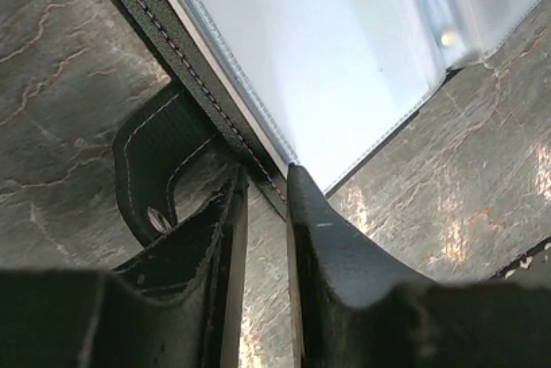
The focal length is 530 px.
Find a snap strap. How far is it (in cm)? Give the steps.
Position in the image: (150, 179)
Edges: (117, 200), (209, 123)
Size in the image = √((209 − 117)² + (200 − 123)²) = 120 px
True size ≈ 3.0 cm
Depth = focal length × true size ÷ size in the image = 530 × 3.0 ÷ 120 = 13.2 cm
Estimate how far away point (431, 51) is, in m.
0.164
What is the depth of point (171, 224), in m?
0.138
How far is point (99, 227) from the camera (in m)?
0.135
